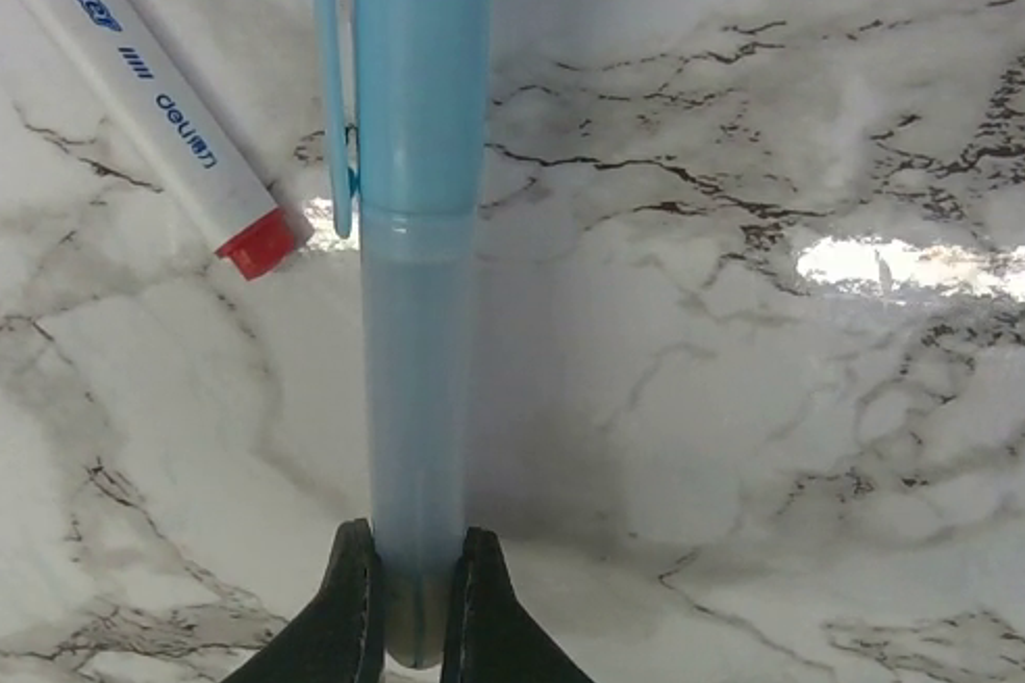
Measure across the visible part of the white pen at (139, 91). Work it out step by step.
True size ≈ 1.2 cm
Edges: (111, 113), (174, 65)
Size in the image = sqrt((174 - 111)^2 + (113 - 65)^2) = 79 px
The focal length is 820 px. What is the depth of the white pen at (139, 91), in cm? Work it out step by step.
Depth = focal length * true size / size in the image = 820 * 1.2 / 79 = 12.5 cm
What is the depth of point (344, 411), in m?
0.152
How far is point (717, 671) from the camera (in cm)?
16.3
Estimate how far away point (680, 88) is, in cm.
11.2
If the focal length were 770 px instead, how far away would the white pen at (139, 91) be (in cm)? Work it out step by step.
Depth = focal length * true size / size in the image = 770 * 1.2 / 79 = 11.7 cm
